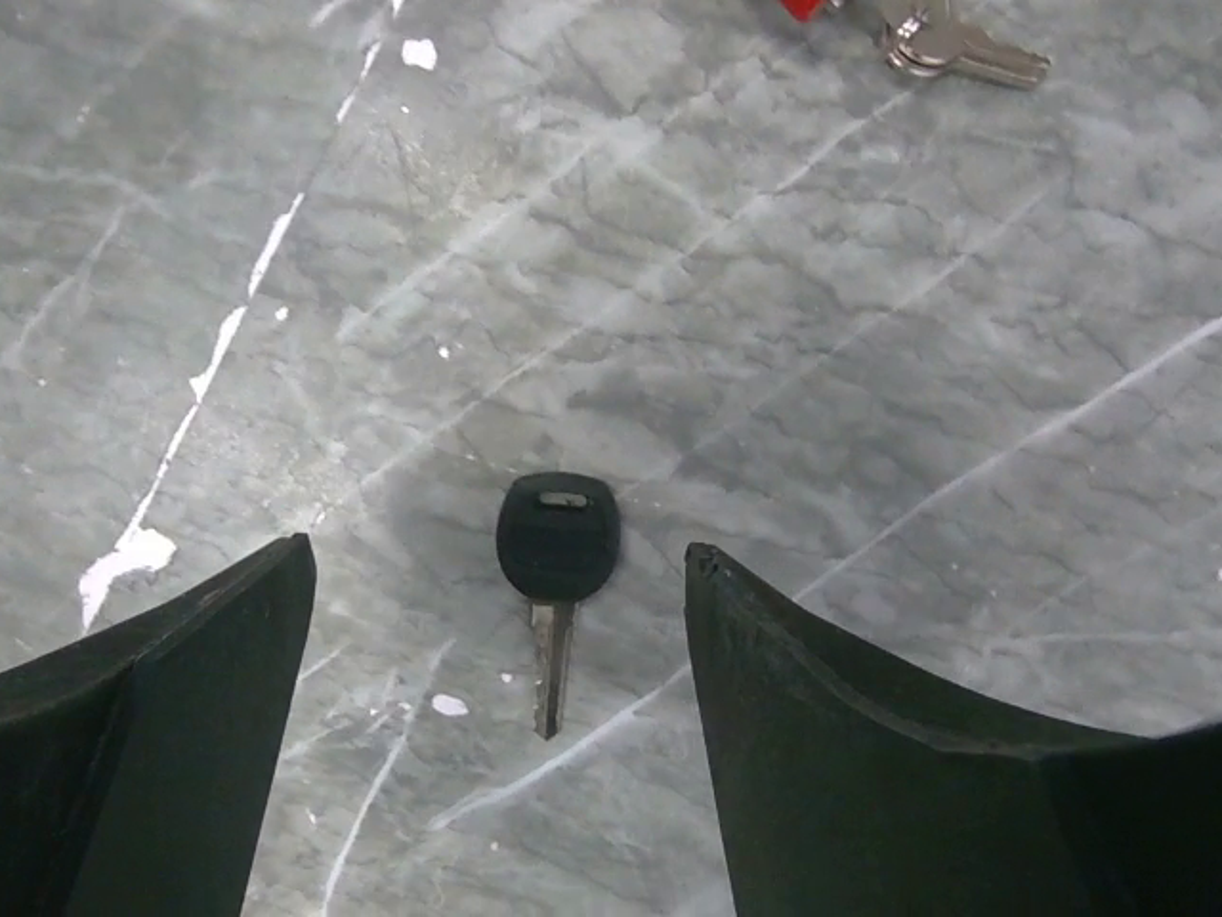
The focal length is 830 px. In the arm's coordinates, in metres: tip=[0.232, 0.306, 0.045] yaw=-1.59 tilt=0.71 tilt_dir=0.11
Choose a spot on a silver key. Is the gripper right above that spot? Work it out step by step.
Silver key: at (552, 616)
Going straight down, the gripper lands at: (515, 516)
Offset right in the image: about 0.008 m
Offset up in the image: about -0.024 m
Image right, in the arm's axes = (cos(yaw), sin(yaw)) = (cos(-1.59), sin(-1.59)) = (-0.019, -1.000)
Image up, in the arm's axes = (-sin(yaw), cos(yaw)) = (1.000, -0.019)
Move = offset right * image right + offset up * image up = 0.008 * (-0.019, -1.000) + (-0.024) * (1.000, -0.019) = (-0.024, -0.008) m
Goal = tip + move = (0.232, 0.306) + (-0.024, -0.008) = (0.208, 0.298) m
Length of the move = sqrt((-0.024)^2 + (-0.008)^2) = 0.025 m
Lined up (within 0.02 m)? 0.025 >= 0.02, so no
